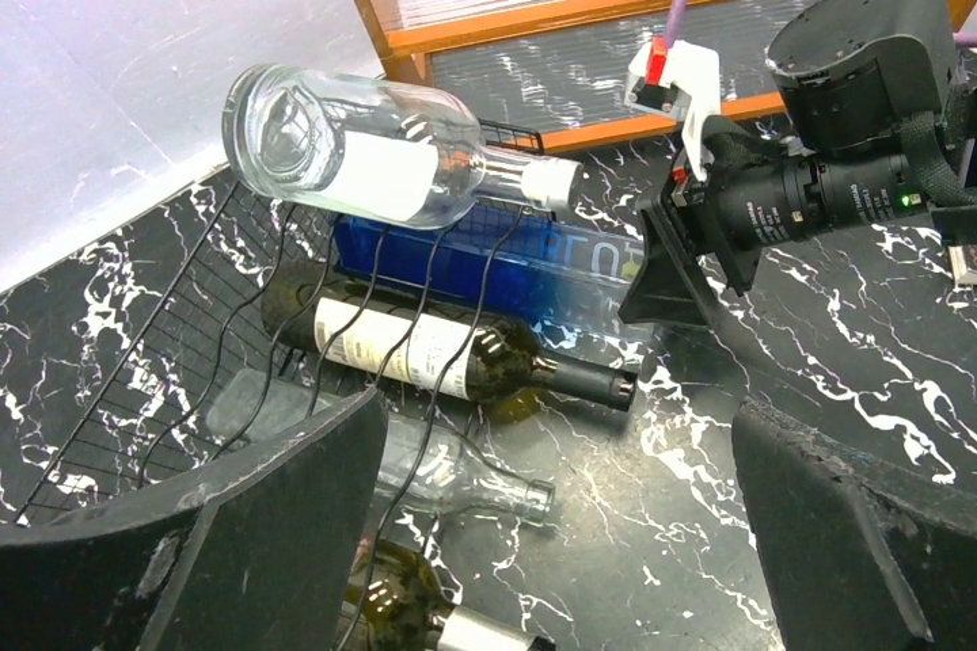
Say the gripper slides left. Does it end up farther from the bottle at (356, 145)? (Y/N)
N

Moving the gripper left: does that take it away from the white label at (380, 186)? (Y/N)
N

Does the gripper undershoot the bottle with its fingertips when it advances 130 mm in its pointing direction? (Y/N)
Y

